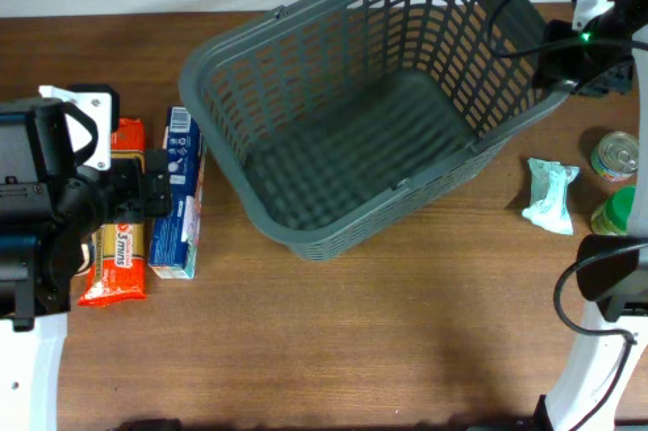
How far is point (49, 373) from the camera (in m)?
0.406
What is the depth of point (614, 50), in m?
0.583
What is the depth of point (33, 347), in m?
0.385
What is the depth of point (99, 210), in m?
0.515
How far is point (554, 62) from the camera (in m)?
0.653
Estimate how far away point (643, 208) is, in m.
0.501
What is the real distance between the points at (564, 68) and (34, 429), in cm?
59.5
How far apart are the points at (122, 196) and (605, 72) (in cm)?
50.5
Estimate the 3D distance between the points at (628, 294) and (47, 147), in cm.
49.6
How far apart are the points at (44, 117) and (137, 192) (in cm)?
13.8
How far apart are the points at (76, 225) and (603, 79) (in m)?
0.554
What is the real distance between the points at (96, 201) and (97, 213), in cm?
1.0
